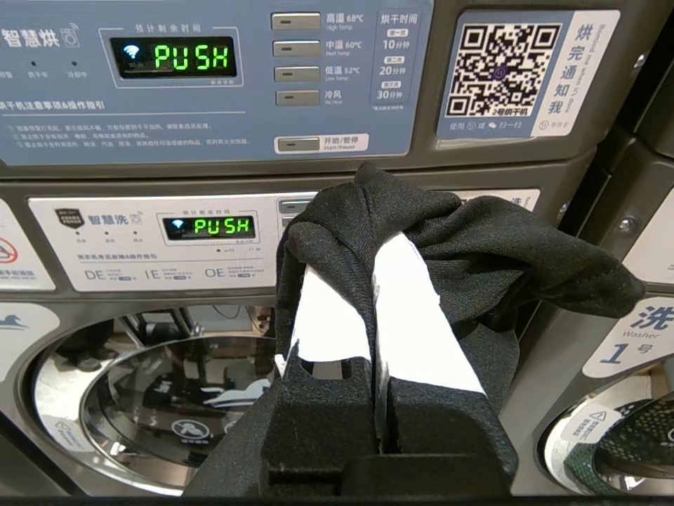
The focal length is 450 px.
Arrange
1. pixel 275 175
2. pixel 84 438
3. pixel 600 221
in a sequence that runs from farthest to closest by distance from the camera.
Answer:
1. pixel 84 438
2. pixel 600 221
3. pixel 275 175

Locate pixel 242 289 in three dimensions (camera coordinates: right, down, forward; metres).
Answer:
(-0.085, 0.033, 0.408)

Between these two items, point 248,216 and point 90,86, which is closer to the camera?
point 90,86

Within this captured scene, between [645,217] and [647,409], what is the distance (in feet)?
1.10

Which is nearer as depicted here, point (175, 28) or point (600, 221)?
point (175, 28)

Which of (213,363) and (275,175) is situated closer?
(275,175)

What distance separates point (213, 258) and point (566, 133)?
286 mm

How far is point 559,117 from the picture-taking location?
0.32m

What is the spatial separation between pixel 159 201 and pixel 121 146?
5.0 cm

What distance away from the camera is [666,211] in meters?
0.38

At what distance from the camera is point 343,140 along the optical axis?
0.31 metres

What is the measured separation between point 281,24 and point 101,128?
13.1cm

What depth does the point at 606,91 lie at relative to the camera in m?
0.32

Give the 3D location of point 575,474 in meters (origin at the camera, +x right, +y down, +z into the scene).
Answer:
(0.383, 0.355, 0.739)

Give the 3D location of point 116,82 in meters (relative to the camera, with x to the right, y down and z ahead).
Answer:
(-0.130, -0.100, 0.263)

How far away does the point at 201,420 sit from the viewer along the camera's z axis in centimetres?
61.1

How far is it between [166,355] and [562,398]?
0.49 meters

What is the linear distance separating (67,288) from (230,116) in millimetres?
233

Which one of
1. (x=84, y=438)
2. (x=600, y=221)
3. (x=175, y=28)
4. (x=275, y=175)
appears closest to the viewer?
(x=175, y=28)

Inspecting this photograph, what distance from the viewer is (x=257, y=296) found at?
415 mm

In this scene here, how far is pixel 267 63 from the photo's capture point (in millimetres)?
265

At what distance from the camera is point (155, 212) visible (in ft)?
1.11

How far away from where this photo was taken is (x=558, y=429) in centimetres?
64.3
